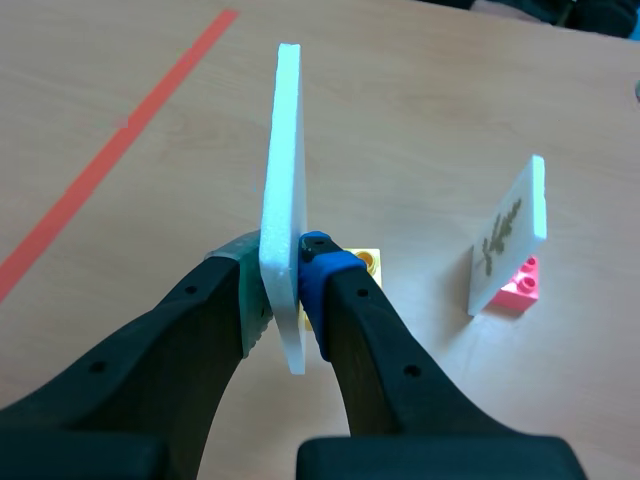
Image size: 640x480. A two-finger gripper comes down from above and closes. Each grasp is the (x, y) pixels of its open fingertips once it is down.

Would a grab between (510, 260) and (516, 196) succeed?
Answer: No

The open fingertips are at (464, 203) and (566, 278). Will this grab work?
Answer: Yes

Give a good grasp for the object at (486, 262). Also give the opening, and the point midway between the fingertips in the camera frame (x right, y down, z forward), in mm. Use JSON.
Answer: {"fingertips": [[472, 216], [556, 237]], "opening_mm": 46, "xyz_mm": [104, -6, 216]}

